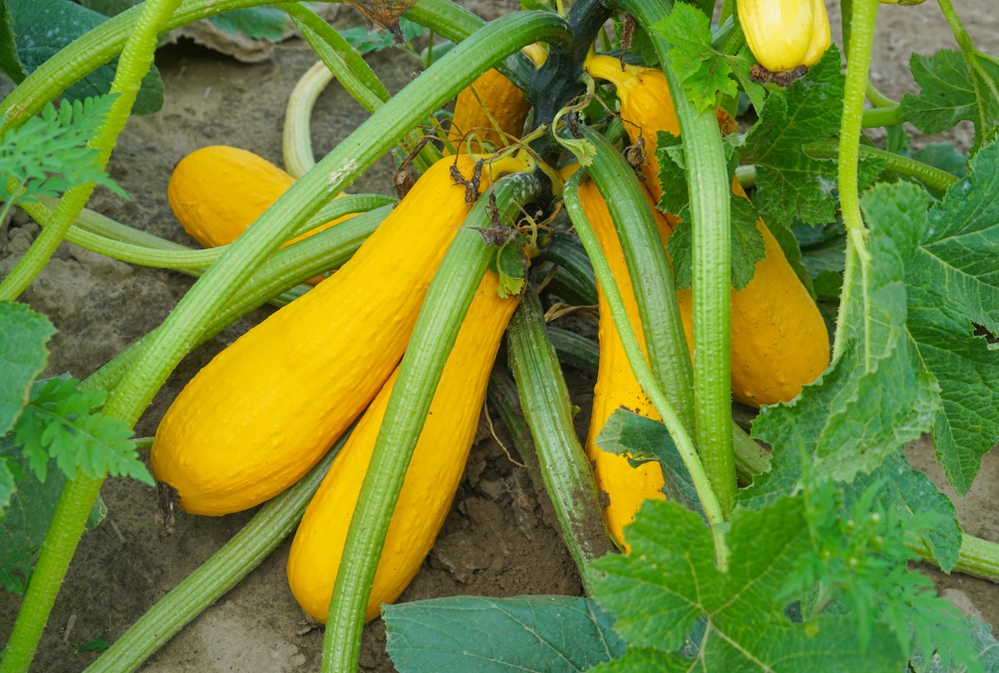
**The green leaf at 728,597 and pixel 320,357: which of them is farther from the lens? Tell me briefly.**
Farther: pixel 320,357

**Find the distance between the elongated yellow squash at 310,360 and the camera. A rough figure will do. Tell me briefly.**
About 75 cm from the camera.

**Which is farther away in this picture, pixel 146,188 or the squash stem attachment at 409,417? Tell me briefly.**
Probably pixel 146,188.

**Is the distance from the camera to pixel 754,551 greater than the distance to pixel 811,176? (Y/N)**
N

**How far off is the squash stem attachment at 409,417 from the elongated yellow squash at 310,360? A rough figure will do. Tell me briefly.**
Best guess: 9 cm.

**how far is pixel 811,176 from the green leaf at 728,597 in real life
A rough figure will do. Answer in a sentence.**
I get 25 cm.

